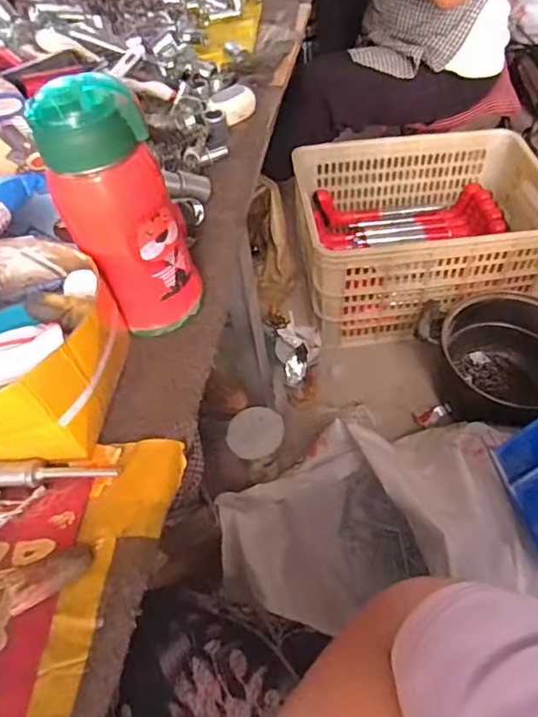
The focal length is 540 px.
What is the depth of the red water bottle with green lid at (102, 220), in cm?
41.9
